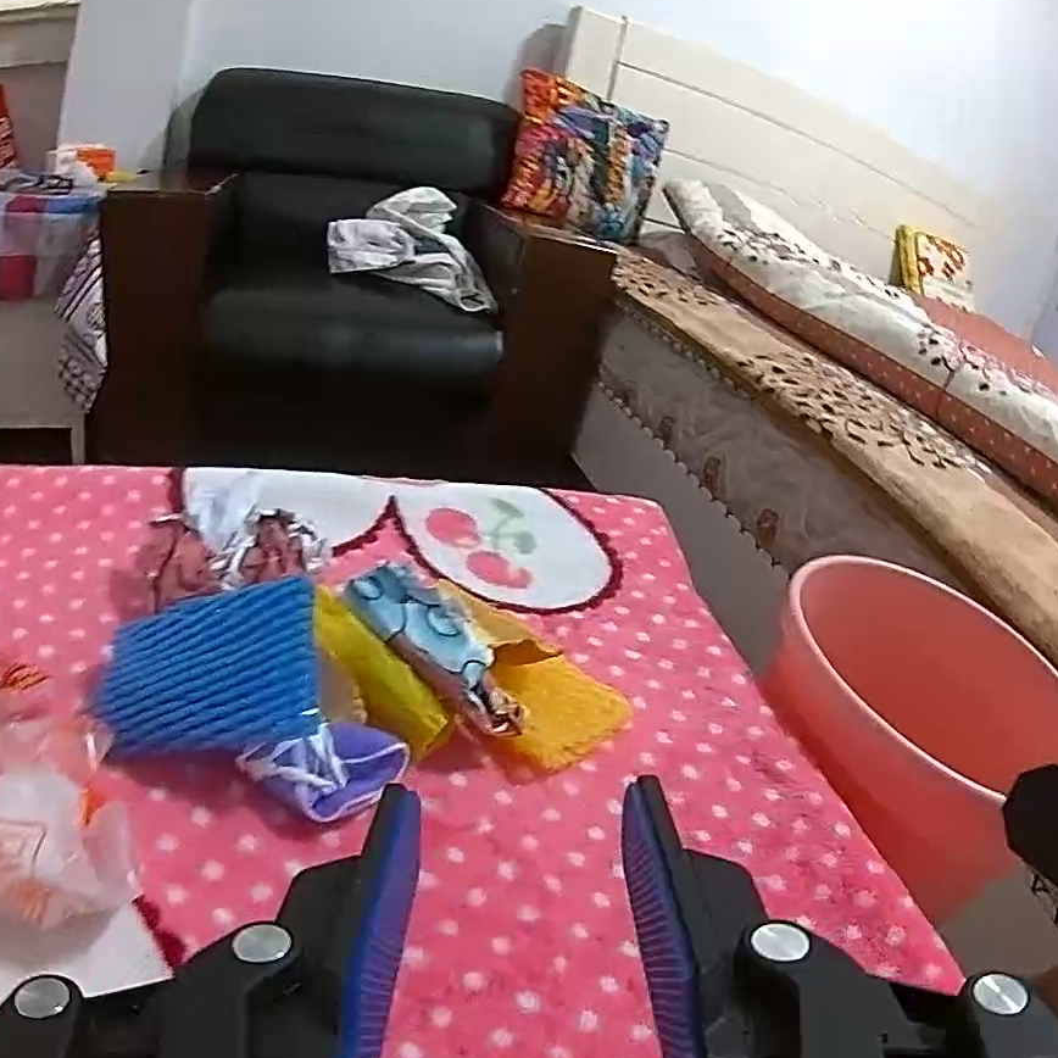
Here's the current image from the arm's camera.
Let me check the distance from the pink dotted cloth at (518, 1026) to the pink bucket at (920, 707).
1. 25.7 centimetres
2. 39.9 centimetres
2.

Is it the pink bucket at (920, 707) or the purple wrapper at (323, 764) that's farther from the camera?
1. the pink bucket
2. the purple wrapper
1.

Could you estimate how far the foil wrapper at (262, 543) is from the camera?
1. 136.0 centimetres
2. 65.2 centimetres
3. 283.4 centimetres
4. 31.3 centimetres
4.

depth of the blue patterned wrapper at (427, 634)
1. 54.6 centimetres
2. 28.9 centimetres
2.

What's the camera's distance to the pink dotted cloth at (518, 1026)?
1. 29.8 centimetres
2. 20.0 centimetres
2.

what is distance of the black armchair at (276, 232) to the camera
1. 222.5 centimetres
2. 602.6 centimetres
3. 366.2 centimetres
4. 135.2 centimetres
4.

